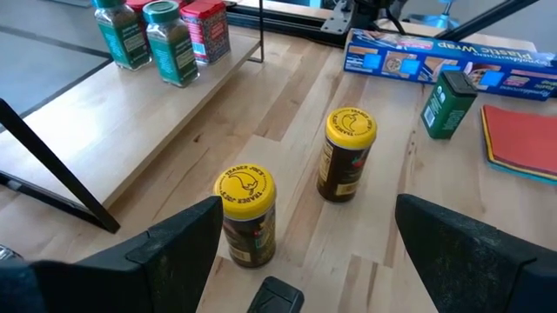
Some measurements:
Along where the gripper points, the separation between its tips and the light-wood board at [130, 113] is 0.282m.
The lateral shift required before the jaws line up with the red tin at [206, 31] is 0.123m left.
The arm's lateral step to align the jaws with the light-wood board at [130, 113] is 0.214m left.
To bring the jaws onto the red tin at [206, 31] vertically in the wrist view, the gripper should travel 0.092m up.
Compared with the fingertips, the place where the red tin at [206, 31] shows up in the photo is higher.
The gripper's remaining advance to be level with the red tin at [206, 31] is 0.368m.
